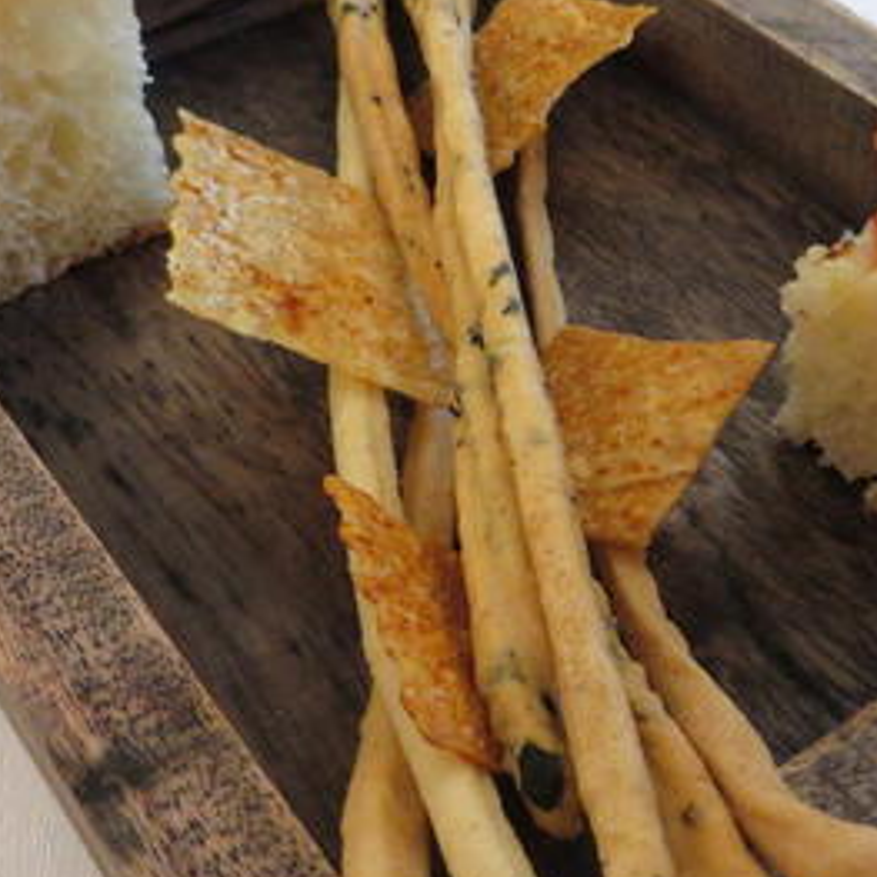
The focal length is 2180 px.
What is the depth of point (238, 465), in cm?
29.8
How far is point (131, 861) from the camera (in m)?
0.22
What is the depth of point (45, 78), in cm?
30.5
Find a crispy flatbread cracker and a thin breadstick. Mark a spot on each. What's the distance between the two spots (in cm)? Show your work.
Crispy flatbread cracker: at (418, 621), depth ~ 24.2 cm
Thin breadstick: at (581, 645), depth ~ 23.2 cm
Offset across the image ~ 1.8 cm
Depth offset = 24.2 - 23.2 = 1.0 cm
Straight-line distance = sqrt(offset across the image**2 + depth offset**2) = sqrt(1.8**2 + 1.0**2) = 2.1 cm
